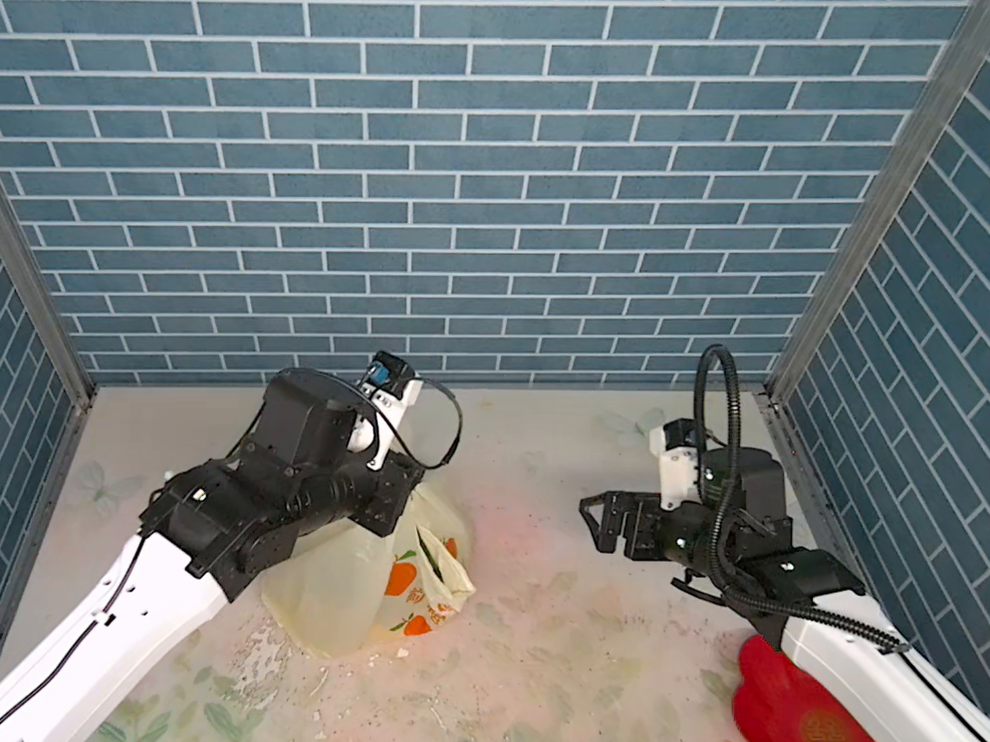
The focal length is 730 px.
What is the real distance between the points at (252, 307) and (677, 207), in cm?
64.0
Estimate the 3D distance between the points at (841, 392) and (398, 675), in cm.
79.6
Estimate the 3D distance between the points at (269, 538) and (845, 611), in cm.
43.0
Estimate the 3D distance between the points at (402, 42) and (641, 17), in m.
0.27
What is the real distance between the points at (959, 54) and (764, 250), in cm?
30.1
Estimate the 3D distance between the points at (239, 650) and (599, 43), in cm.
85.3
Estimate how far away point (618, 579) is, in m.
1.02
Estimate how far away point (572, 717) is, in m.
0.89
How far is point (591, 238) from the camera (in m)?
1.05
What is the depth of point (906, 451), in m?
0.96
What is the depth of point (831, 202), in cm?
101.0
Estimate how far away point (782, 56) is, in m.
0.86
